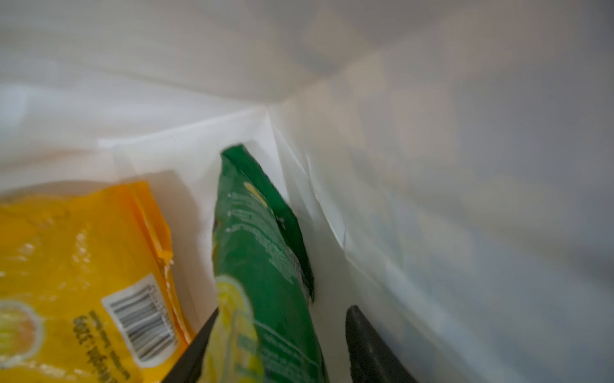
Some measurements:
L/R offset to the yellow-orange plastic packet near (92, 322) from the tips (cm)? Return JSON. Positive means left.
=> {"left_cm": 8.7}
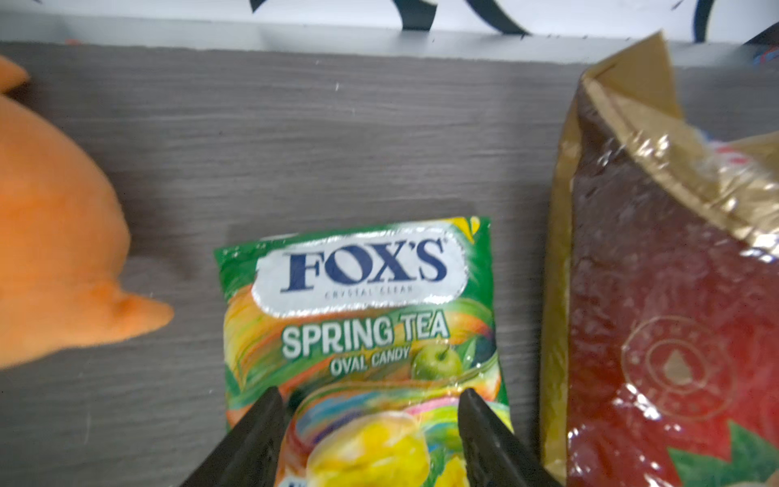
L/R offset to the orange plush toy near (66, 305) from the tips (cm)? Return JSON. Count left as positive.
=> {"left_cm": 10.5}
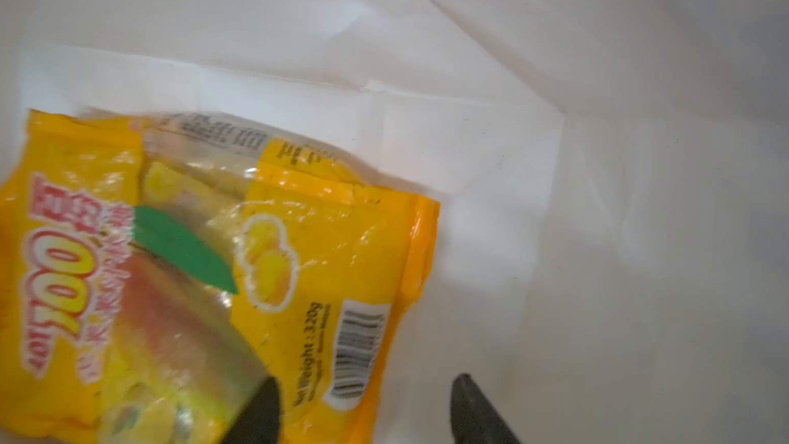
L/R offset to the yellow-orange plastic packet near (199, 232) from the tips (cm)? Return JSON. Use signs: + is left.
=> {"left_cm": 7.3}
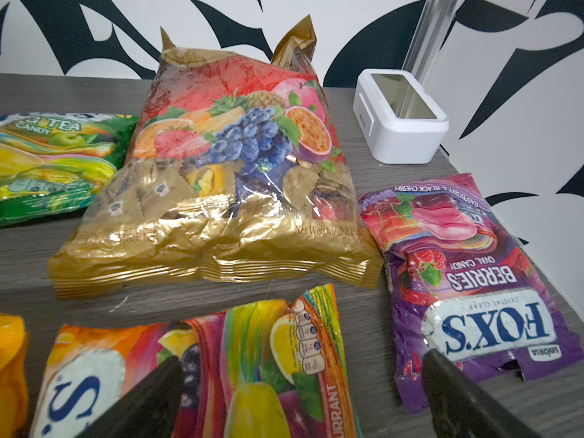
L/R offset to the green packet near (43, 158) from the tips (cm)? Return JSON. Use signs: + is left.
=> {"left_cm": 20.2}
